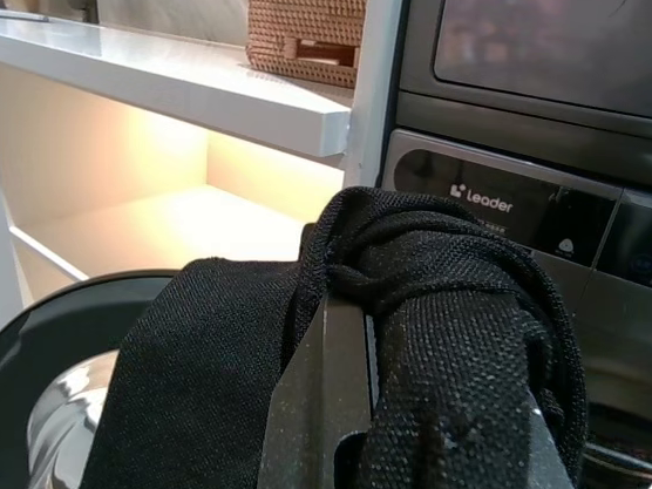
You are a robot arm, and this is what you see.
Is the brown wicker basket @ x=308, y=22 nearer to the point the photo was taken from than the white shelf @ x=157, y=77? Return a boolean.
false
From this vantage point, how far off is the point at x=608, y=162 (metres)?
0.315 m
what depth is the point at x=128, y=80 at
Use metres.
0.504 m
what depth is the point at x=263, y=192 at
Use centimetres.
118.0 cm
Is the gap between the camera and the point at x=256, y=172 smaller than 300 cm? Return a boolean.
true
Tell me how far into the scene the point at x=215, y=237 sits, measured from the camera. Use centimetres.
101.0 cm
